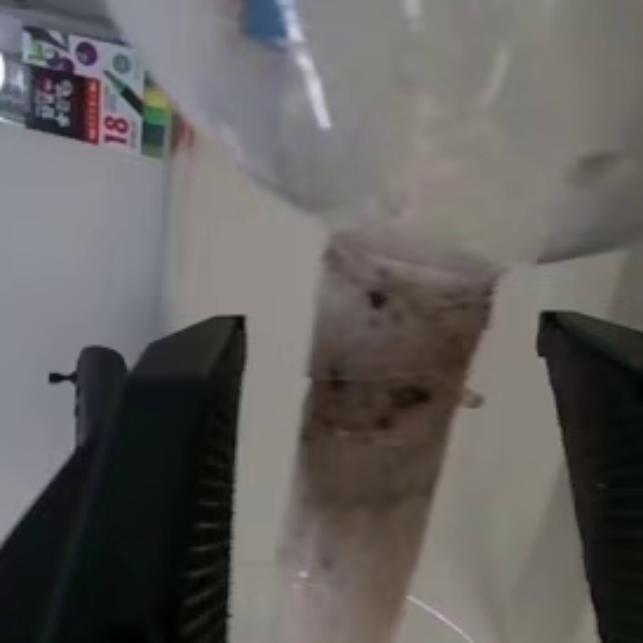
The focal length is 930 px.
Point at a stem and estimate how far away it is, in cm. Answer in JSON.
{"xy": [383, 468], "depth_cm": 9.8}
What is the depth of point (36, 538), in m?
0.062
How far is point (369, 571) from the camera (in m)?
0.105
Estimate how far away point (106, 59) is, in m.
0.514
